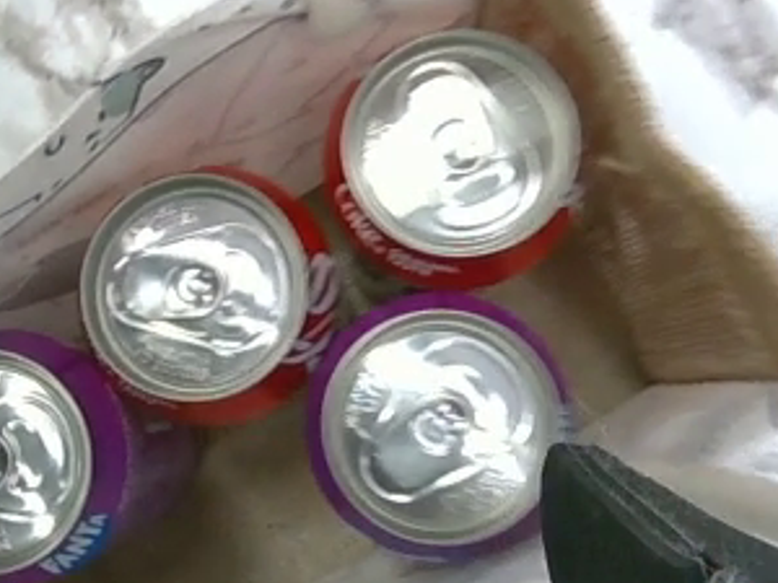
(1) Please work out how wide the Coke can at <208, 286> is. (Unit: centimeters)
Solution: Approximately 6.1 centimeters.
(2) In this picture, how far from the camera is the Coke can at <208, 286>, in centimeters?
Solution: 24.1 centimeters or so.
